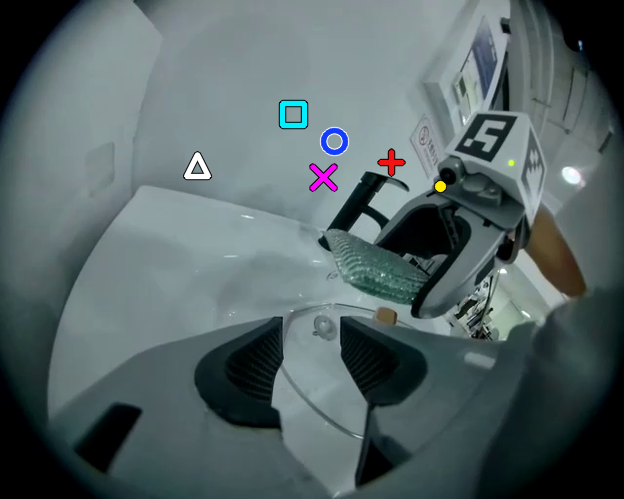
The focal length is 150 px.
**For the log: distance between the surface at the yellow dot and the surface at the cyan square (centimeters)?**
25.9 cm

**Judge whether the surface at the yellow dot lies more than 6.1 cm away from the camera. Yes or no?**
Yes

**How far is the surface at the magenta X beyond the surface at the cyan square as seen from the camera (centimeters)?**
11.2 cm

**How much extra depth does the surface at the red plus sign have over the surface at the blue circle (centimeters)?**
9.0 cm

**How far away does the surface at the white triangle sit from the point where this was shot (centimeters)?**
19.5 cm

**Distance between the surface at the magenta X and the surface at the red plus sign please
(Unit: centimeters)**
22.9 cm

